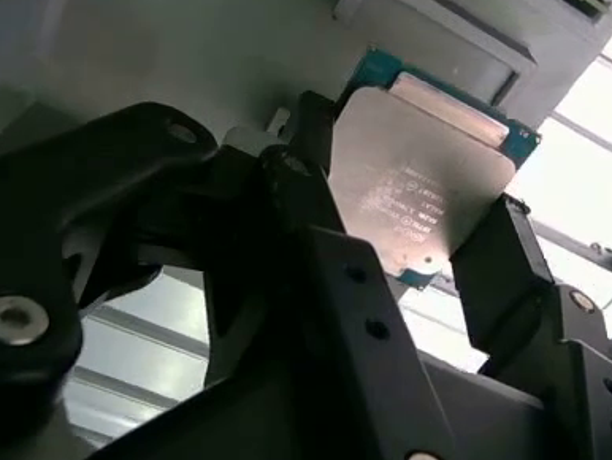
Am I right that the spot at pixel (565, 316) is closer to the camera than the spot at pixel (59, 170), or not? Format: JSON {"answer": false}
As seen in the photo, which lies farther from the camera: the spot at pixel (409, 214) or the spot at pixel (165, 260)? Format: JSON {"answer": "spot at pixel (409, 214)"}
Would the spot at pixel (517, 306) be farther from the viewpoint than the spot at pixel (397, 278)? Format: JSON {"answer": false}
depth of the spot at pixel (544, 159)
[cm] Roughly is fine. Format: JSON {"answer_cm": 20}
